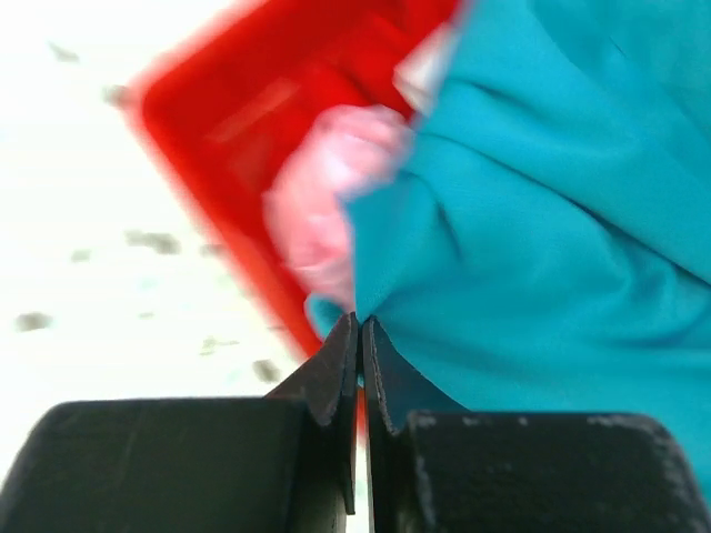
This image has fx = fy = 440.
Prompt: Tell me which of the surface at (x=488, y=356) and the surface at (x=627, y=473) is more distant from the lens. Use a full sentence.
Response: Ranking the surface at (x=488, y=356) and the surface at (x=627, y=473) by depth, the farther comes out as the surface at (x=488, y=356).

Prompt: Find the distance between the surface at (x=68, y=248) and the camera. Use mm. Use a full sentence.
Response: Along the camera's viewing axis, the surface at (x=68, y=248) is 312 millimetres out.

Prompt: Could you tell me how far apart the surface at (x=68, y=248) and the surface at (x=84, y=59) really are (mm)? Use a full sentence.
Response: The actual distance between the surface at (x=68, y=248) and the surface at (x=84, y=59) is close to 136 millimetres.

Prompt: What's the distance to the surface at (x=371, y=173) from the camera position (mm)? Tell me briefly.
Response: The depth of the surface at (x=371, y=173) is 209 millimetres.

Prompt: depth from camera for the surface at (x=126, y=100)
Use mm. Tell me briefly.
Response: The surface at (x=126, y=100) sits 310 millimetres from the camera.

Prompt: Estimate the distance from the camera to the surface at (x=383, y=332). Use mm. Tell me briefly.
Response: The surface at (x=383, y=332) sits 127 millimetres from the camera.

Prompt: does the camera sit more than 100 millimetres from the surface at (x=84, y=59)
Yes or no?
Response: yes

